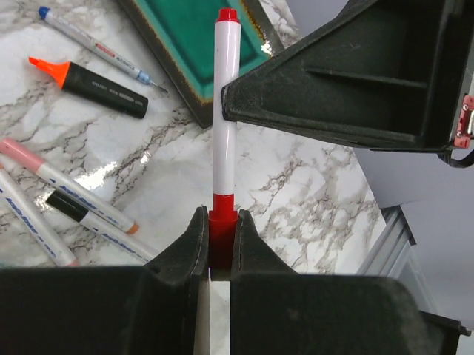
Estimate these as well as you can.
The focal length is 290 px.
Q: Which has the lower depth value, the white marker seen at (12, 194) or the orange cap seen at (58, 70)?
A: the white marker
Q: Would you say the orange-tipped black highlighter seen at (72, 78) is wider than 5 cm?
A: no
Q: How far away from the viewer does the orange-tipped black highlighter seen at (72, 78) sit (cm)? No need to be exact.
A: 25 cm
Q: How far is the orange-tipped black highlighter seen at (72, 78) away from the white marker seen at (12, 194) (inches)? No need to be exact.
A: 4 in
